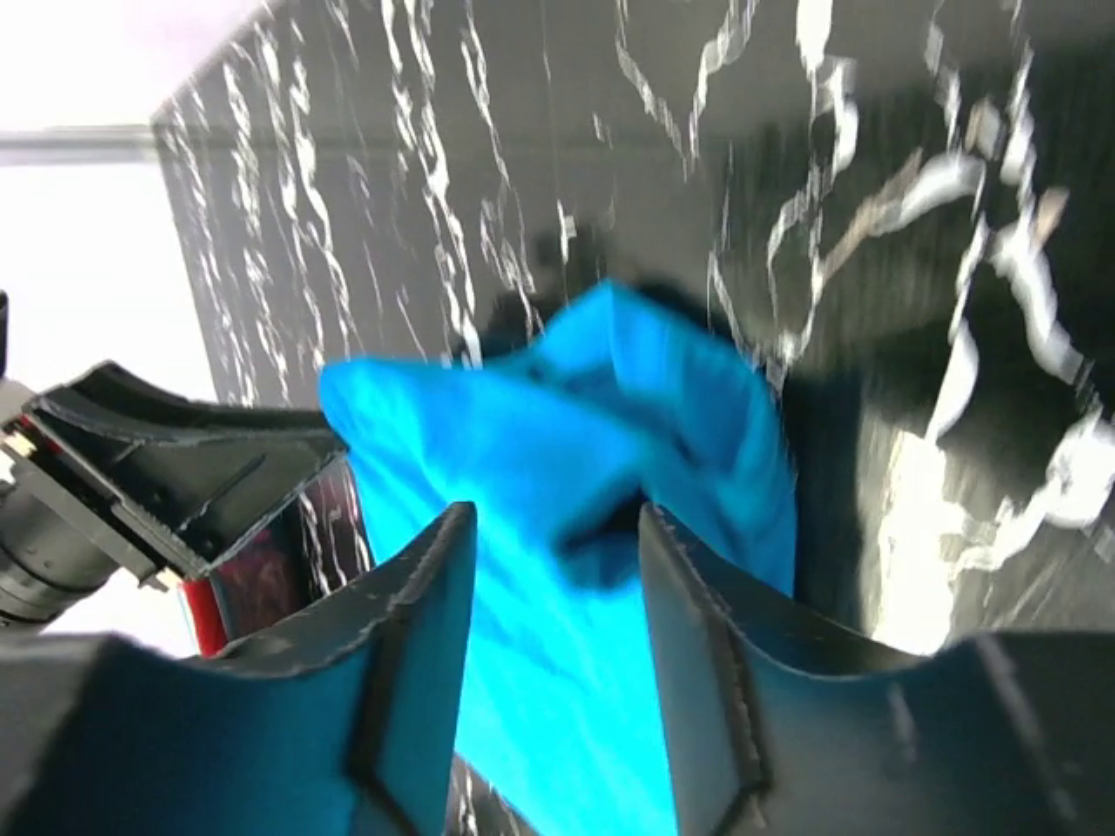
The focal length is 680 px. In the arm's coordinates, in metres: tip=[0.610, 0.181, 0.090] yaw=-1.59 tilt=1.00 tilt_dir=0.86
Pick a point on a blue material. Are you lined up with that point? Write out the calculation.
Blue material: pixel (629, 401)
Going straight down, the gripper lands at: (722, 455)
Offset right in the image ~ -0.032 m
Offset up in the image ~ 0.009 m
Image right, in the arm's axes = (cos(yaw), sin(yaw)) = (cos(-1.59), sin(-1.59)) = (-0.019, -1.000)
Image up, in the arm's axes = (-sin(yaw), cos(yaw)) = (1.000, -0.019)
Move = offset right * image right + offset up * image up = -0.032 * (-0.019, -1.000) + 0.009 * (1.000, -0.019) = (0.010, 0.032) m
Goal = tip + move = (0.610, 0.181) + (0.010, 0.032) = (0.620, 0.213) m
Length of the move = sqrt(0.010**2 + 0.032**2) = 0.034 m
Lined up (within 0.02 m)? 0.034 >= 0.02, so no
